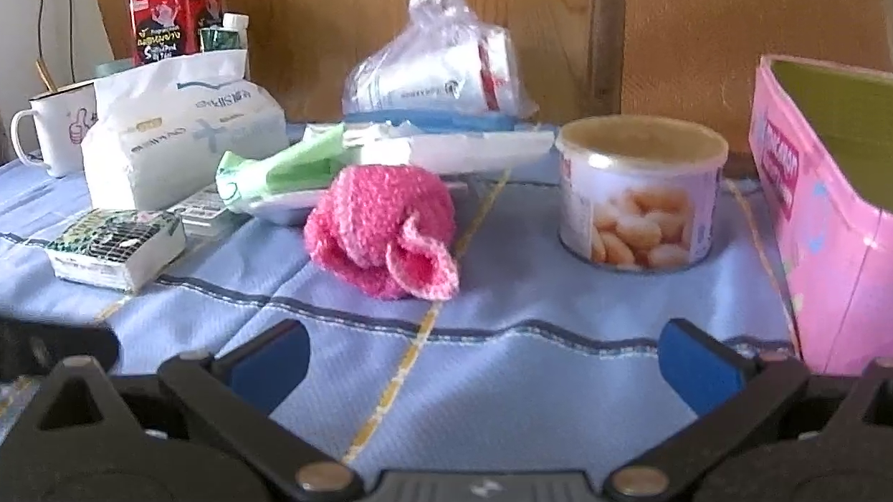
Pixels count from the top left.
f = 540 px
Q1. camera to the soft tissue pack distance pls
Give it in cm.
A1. 35.6

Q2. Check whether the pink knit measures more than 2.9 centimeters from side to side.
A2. yes

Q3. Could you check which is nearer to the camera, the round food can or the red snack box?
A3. round food can

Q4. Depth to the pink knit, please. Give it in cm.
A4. 20.1

